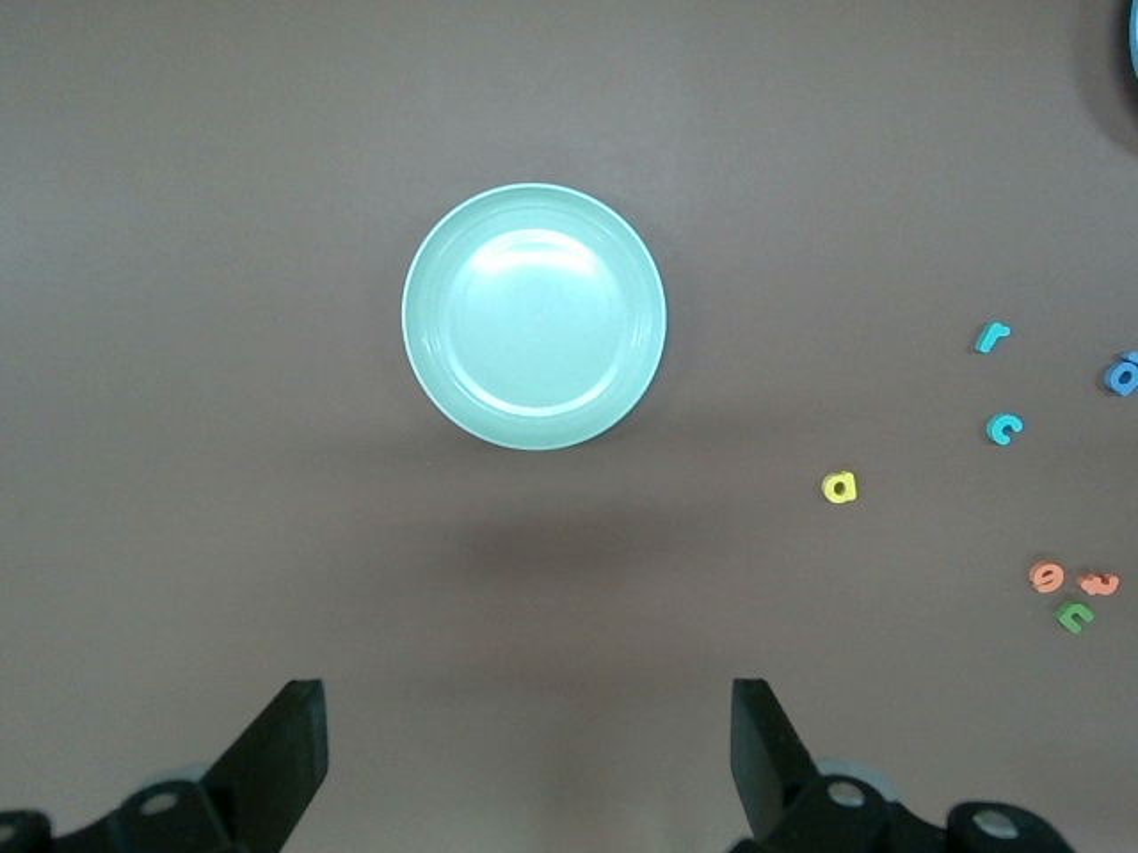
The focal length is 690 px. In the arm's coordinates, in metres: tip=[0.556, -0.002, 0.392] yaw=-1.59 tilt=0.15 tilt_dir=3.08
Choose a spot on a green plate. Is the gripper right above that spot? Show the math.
Green plate: at (536, 318)
Going straight down, the gripper lands at: (563, 398)
Gap right in the image ≈ -0.019 m
Gap up in the image ≈ 0.062 m
Image right, in the arm's axes = (cos(yaw), sin(yaw)) = (cos(-1.59), sin(-1.59)) = (-0.019, -1.000)
Image up, in the arm's axes = (-sin(yaw), cos(yaw)) = (1.000, -0.019)
Move = gap right · image right + gap up · image up = -0.019 · (-0.019, -1.000) + 0.062 · (1.000, -0.019) = (0.062, 0.018) m
New position = tip + move = (0.556, -0.002) + (0.062, 0.018) = (0.618, 0.016) m
Length of the move = √(0.062² + 0.018²) = 0.065 m
Lined up (within 0.02 m)? 0.065 ≥ 0.02, so no
